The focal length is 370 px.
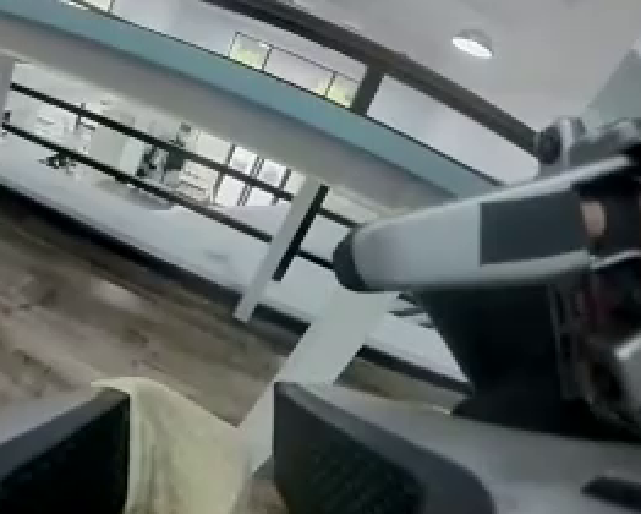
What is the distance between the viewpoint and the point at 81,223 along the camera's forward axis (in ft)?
3.724

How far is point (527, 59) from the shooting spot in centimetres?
511.9

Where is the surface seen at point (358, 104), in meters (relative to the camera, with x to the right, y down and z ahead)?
(0.144, -0.503, 1.191)

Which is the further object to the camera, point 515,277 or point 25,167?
point 25,167

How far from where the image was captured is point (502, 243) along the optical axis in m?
0.129

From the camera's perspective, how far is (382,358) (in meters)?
1.499

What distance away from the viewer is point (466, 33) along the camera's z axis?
13.614ft

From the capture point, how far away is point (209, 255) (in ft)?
4.572

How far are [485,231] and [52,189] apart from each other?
4.985 feet

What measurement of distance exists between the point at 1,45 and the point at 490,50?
17.071 feet

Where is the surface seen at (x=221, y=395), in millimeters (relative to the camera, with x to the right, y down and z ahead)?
(-252, 383, 962)

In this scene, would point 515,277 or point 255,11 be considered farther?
point 255,11

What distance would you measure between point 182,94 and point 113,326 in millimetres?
845

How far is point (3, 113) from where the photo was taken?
0.897 m

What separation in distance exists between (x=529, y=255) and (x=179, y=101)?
316mm

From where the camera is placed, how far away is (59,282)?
3.051ft

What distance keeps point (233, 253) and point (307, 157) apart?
1215 millimetres

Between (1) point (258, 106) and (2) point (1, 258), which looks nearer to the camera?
(1) point (258, 106)

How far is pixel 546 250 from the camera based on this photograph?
0.415 feet

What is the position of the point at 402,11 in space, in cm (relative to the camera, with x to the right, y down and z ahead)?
(170.6, -428.5, 590.8)

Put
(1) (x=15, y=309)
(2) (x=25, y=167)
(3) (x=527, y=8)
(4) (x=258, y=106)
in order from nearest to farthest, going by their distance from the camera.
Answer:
1. (4) (x=258, y=106)
2. (1) (x=15, y=309)
3. (2) (x=25, y=167)
4. (3) (x=527, y=8)

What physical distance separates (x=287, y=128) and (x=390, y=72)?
0.973 metres

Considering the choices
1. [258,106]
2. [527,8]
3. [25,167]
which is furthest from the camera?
[527,8]
